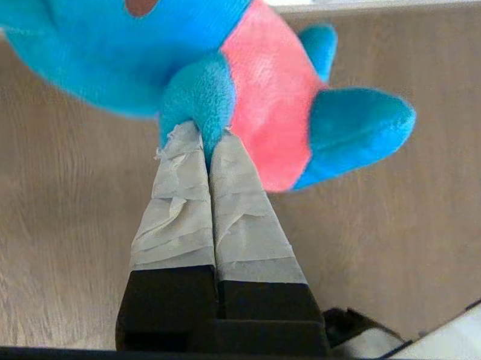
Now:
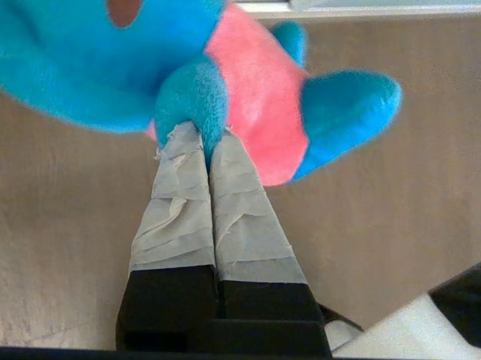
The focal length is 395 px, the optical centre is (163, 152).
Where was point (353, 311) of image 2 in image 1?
[386, 317]
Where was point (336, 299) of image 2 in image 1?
[368, 304]
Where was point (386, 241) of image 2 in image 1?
[421, 243]
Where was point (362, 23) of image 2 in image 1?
[390, 15]
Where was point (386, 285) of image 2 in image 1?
[423, 290]
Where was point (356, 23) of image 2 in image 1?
[383, 15]
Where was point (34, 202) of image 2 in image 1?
[53, 206]
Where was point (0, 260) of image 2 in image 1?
[20, 265]
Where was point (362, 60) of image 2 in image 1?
[390, 53]
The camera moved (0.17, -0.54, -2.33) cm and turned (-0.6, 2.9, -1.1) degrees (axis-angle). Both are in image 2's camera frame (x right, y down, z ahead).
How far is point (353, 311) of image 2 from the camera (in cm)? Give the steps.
In image 1: (386, 317)
Lens distortion: small
Corrected for the turn = (386, 317) rotated by (0.6, -2.9, 1.1) degrees = (356, 312)
Shift in x = 356 - 353 = 3 px, too small to triangulate
Estimated depth ~ 103.2 cm
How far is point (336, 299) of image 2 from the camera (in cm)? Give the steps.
In image 1: (368, 304)
Lens distortion: small
Corrected for the turn = (368, 304) rotated by (0.6, -2.9, 1.1) degrees = (340, 299)
Shift in x = 340 - 336 = 4 px, too small to triangulate
Estimated depth ~ 100.7 cm
